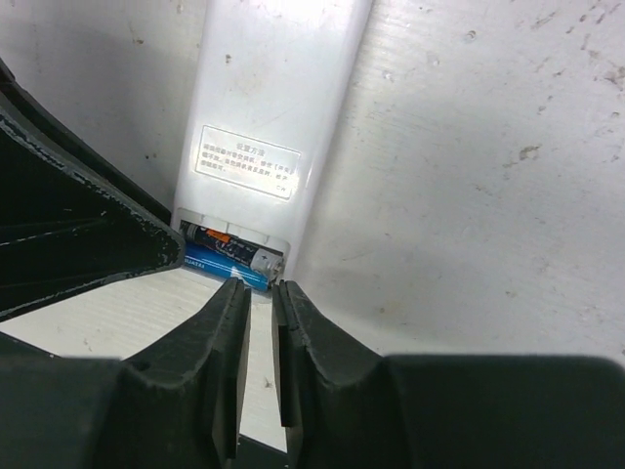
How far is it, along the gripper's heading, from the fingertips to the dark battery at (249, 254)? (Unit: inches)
approximately 0.9 inches
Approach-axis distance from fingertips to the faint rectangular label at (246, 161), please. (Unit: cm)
approximately 4.0 centimetres
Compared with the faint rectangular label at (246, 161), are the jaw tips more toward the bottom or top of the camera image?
bottom
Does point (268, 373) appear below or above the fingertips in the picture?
below
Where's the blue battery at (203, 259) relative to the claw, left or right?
left
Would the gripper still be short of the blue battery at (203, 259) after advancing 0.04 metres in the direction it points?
no
